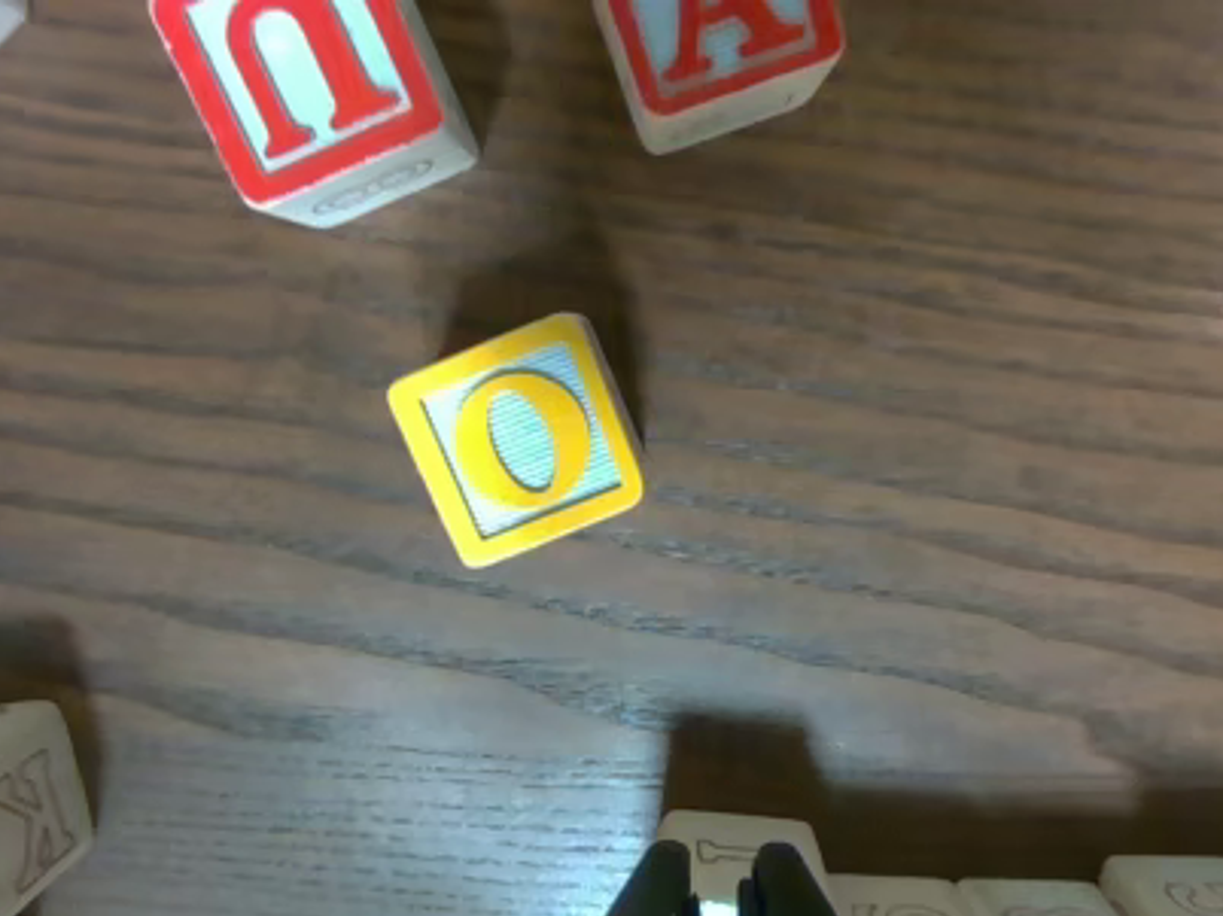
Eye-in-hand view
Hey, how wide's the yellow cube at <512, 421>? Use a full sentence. Width-wise, the yellow cube at <512, 421> comes in at 0.030 m.
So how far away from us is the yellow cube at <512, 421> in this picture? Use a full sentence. The depth of the yellow cube at <512, 421> is 0.143 m.
